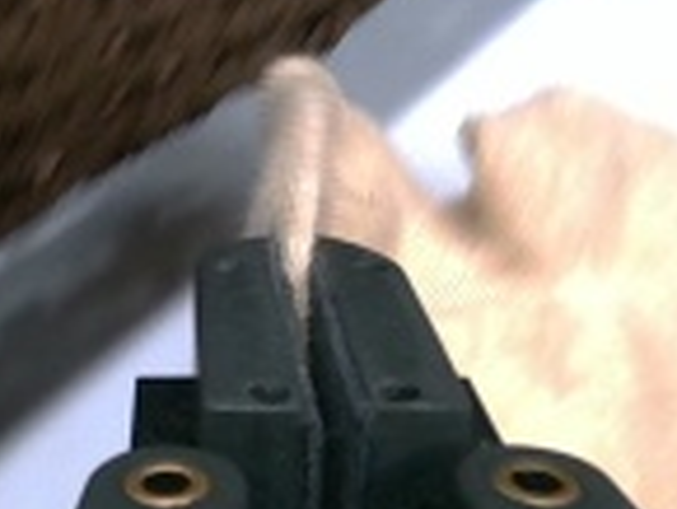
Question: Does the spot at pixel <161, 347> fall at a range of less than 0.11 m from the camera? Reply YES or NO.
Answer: NO

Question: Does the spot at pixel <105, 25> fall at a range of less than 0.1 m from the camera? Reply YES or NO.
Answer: NO

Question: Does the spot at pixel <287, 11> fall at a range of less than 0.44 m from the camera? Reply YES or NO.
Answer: YES

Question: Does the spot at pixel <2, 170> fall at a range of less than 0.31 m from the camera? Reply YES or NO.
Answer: YES

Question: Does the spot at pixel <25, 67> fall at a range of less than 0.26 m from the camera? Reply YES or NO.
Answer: YES

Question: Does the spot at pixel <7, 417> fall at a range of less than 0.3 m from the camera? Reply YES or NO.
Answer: YES

